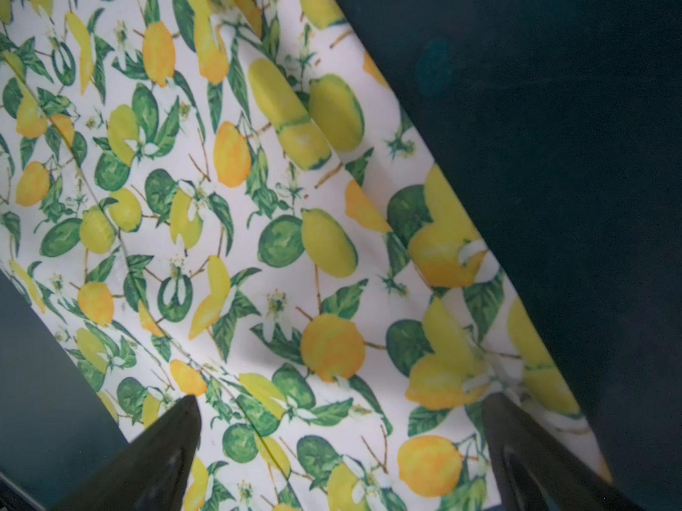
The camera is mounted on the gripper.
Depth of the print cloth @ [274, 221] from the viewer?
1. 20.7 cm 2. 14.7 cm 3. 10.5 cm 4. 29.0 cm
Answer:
3
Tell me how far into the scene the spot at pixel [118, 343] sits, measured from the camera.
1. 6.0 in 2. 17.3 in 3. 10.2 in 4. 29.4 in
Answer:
1
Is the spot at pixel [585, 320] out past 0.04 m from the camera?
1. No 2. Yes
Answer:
2
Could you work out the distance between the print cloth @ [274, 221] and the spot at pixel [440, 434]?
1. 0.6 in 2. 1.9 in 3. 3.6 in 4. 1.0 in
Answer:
3
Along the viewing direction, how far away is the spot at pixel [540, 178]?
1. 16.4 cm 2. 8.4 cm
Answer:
2
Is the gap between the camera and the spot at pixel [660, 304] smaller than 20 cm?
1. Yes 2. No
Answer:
1
